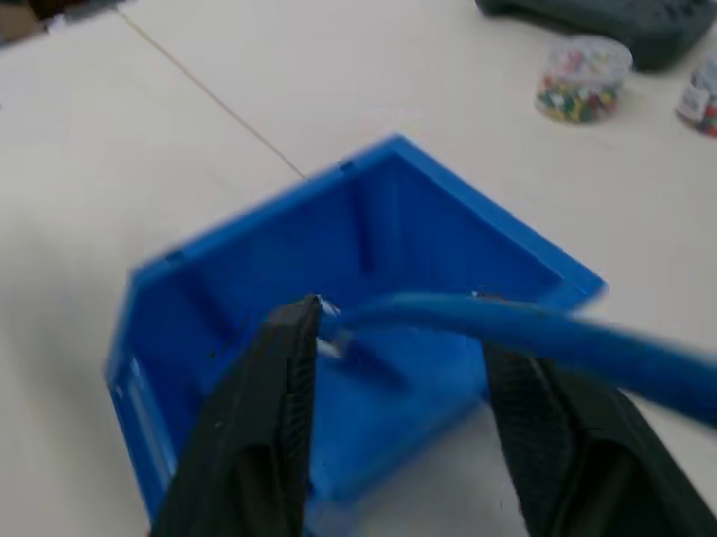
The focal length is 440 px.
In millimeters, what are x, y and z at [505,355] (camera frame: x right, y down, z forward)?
(27, 14, 79)

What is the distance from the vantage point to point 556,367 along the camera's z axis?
0.225 ft

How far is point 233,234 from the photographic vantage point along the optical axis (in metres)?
0.188

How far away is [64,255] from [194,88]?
23.0 centimetres

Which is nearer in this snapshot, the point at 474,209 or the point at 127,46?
the point at 474,209

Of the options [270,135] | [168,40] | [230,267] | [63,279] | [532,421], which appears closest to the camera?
[532,421]

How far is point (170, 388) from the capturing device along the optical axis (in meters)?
0.190

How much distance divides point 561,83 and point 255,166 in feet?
0.817

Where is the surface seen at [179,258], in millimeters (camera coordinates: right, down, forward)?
(-71, -7, 182)

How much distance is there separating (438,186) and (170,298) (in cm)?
12.3

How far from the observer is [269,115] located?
0.410 m

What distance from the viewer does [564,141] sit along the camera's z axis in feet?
1.139

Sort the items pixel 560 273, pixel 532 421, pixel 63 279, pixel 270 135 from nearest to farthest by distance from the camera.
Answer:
pixel 532 421 → pixel 560 273 → pixel 63 279 → pixel 270 135

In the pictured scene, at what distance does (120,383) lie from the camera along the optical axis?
0.181 m

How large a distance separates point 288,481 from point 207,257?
5.38 inches

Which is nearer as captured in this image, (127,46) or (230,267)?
(230,267)

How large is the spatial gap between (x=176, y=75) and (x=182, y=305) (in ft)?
1.294

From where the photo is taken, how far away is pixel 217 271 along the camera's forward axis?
0.193 m

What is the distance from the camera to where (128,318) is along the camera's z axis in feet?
0.579

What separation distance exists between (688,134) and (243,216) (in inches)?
13.76

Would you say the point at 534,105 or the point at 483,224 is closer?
the point at 483,224

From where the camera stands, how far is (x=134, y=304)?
0.175 m

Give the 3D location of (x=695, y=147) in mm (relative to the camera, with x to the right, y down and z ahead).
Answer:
(257, -97, 329)
